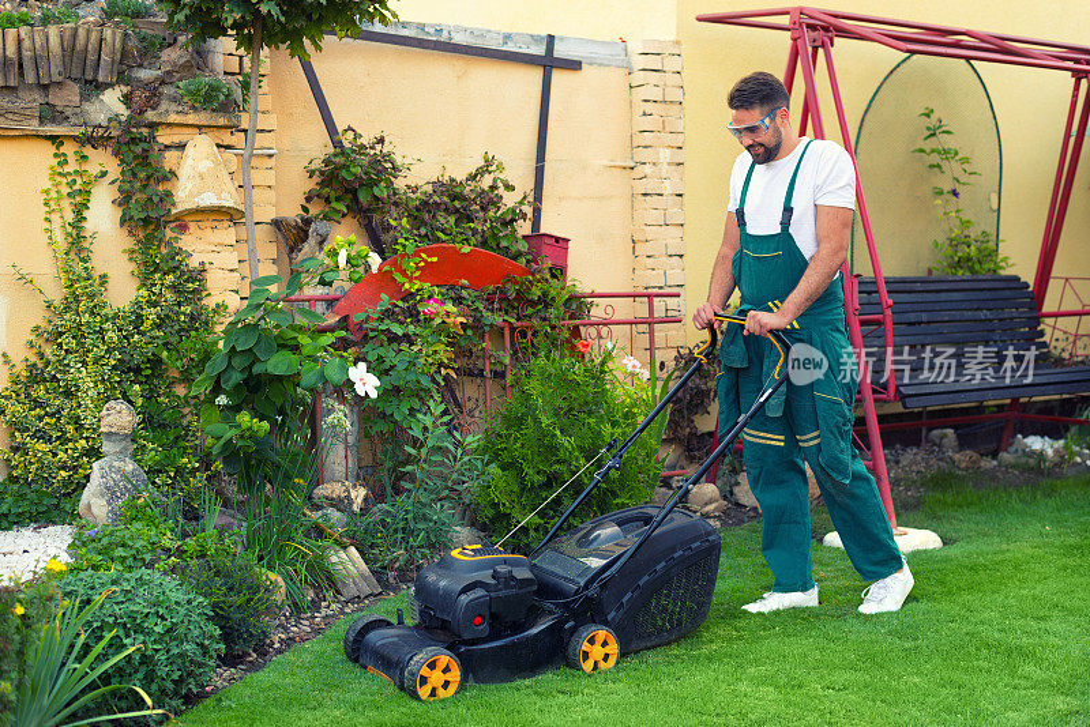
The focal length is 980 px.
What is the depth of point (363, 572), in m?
4.391
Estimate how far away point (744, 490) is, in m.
6.219
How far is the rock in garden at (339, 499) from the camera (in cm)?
476.2
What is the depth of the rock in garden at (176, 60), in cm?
507.4
